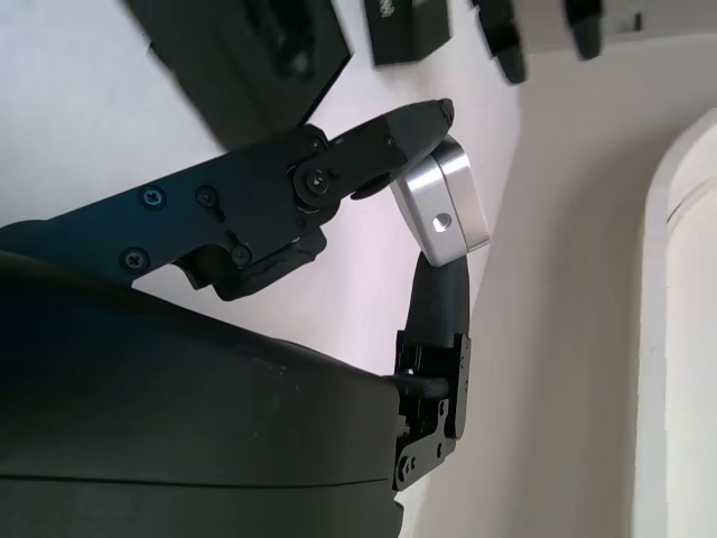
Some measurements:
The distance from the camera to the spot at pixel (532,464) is 25 in.
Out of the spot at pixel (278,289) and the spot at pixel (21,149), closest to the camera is the spot at pixel (21,149).
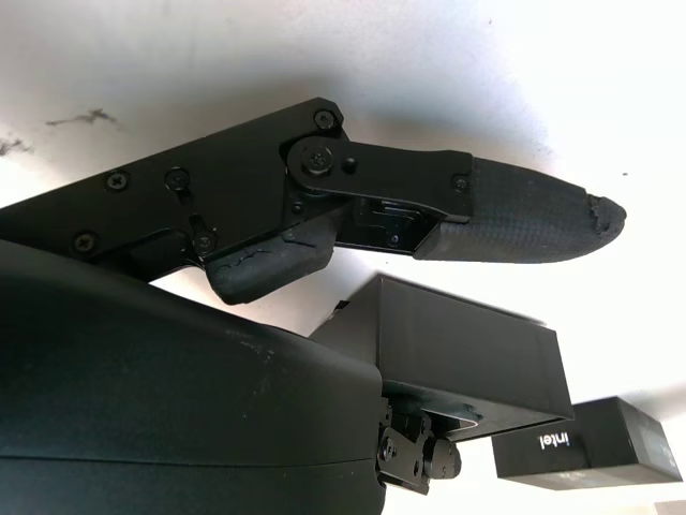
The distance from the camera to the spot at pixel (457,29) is 4 in.
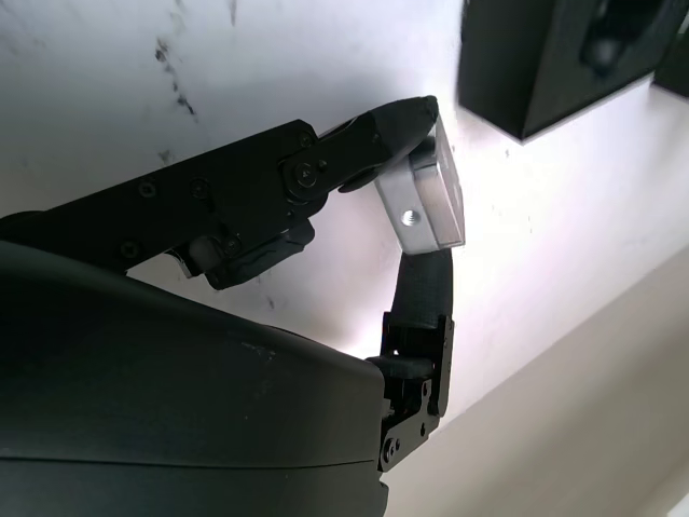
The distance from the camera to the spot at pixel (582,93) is 6 in.
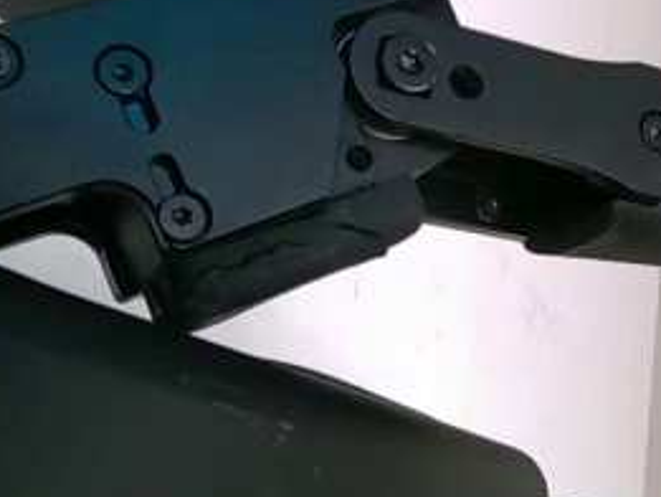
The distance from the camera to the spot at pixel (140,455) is 3 in.
